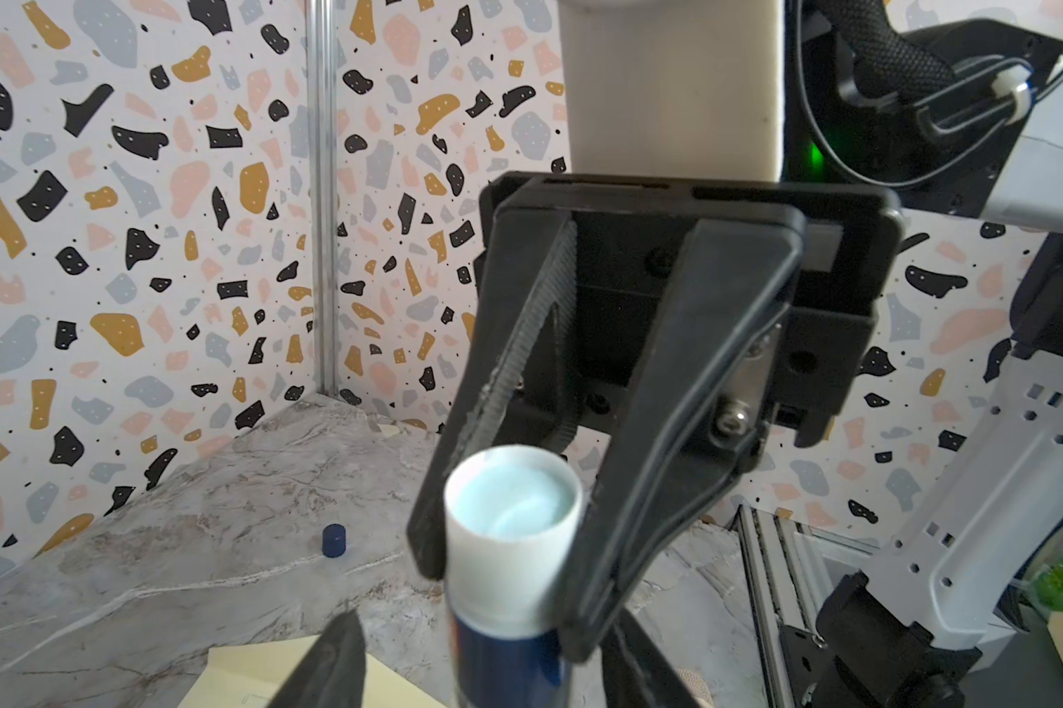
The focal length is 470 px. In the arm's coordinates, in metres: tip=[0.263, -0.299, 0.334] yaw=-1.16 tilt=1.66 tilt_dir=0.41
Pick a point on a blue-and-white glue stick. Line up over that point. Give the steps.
Blue-and-white glue stick: pixel (514, 490)
Spot straight below the gripper: (479, 644)
Gap right in the image ~ 0.003 m
Gap up in the image ~ 0.000 m
Image right, in the arm's axes = (cos(yaw), sin(yaw)) = (cos(-1.16), sin(-1.16)) = (0.399, -0.917)
Image up, in the arm's axes = (-sin(yaw), cos(yaw)) = (0.917, 0.399)
Move = gap right * image right + gap up * image up = 0.003 * (0.399, -0.917) + 0.000 * (0.917, 0.399) = (0.001, -0.003) m
Goal = tip + move = (0.263, -0.299) + (0.001, -0.003) = (0.264, -0.302) m
Distance to move = sqrt(0.001**2 + (-0.003)**2) = 0.003 m
Lined up already (within 0.02 m)? 0.003 < 0.02, so yes
